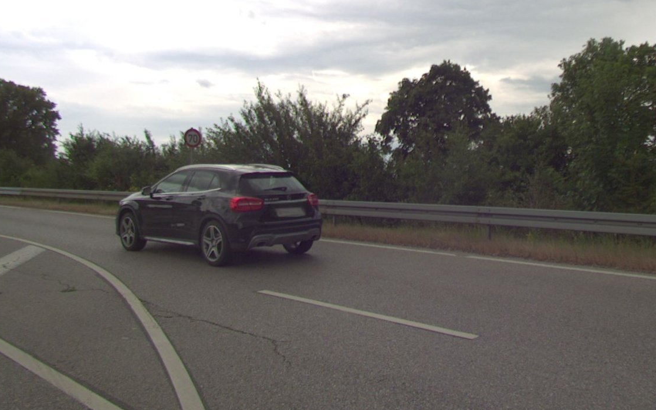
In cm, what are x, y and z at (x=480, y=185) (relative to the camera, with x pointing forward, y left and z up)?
(1317, -352, 44)

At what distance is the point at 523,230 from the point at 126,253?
766cm

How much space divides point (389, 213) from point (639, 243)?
442cm

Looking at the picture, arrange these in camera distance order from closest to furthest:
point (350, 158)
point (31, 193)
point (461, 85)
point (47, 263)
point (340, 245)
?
1. point (340, 245)
2. point (47, 263)
3. point (350, 158)
4. point (31, 193)
5. point (461, 85)

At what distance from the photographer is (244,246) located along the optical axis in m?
8.28

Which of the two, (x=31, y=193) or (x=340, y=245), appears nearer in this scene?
(x=340, y=245)

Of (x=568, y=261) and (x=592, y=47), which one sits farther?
(x=592, y=47)

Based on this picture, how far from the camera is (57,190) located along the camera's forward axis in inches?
967

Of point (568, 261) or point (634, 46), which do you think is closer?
point (568, 261)

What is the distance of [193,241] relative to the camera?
9320 mm

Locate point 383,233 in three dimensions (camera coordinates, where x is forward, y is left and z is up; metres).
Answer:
(8.06, -0.78, -0.38)

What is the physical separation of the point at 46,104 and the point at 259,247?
4774 cm

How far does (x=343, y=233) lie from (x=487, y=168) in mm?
6422

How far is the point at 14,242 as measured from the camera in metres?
12.7

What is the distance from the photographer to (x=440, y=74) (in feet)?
126

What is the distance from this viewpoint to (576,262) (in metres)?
8.42

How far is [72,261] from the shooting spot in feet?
32.1

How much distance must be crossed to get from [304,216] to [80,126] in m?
23.7

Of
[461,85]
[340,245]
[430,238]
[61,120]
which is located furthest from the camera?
[61,120]

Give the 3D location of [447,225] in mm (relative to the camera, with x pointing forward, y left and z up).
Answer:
(13302, -2781, -453)

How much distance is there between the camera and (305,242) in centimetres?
747

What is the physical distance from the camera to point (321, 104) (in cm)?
1958

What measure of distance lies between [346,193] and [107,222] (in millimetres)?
11659
